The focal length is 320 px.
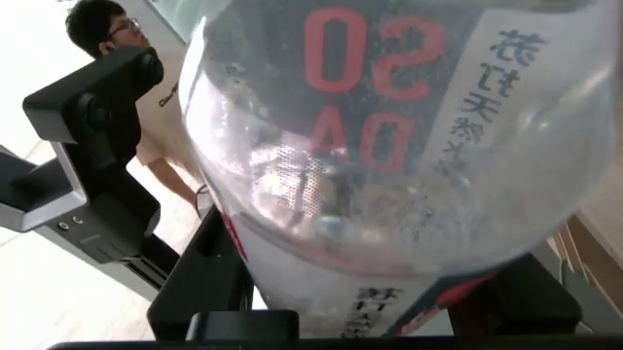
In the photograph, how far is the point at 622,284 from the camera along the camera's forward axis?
0.91m

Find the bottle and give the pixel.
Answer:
(390, 146)
